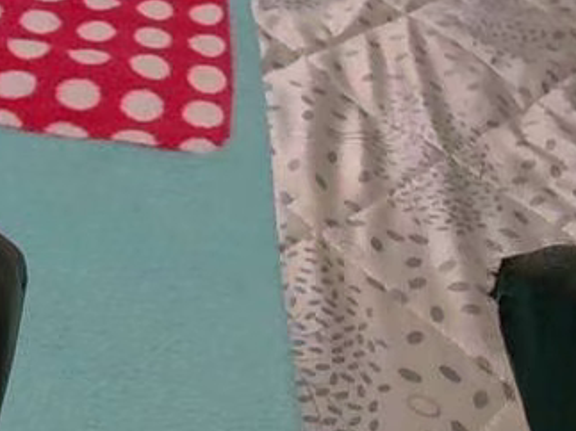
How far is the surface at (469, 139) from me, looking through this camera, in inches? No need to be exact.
around 15 in
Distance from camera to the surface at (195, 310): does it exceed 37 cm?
nope
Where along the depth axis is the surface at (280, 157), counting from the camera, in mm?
around 326 mm
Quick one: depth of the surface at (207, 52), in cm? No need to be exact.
around 36 cm
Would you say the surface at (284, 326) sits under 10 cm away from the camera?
nope
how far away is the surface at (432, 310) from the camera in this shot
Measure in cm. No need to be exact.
around 28 cm
